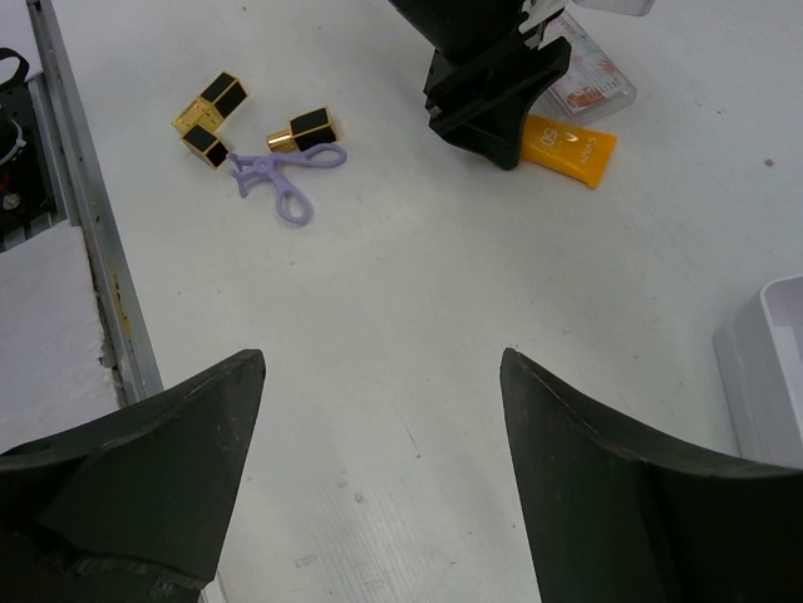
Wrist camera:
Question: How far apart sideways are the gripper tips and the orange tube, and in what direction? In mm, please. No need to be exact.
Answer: right 136mm

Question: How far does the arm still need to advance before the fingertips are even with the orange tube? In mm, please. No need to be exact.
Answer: about 247mm

